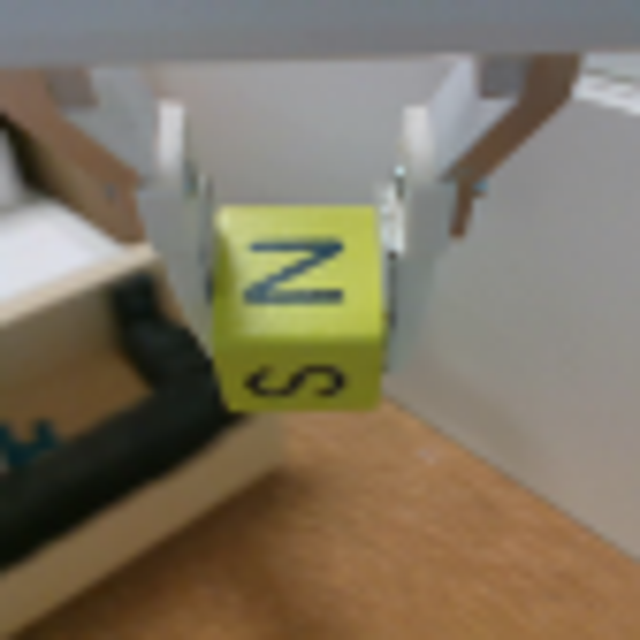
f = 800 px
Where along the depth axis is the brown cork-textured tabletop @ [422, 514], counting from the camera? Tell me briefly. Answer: Somewhere near 49.1 centimetres.
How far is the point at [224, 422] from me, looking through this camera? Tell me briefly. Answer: About 33.1 centimetres from the camera.
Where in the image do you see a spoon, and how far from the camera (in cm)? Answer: This photo doesn't show any spoon.
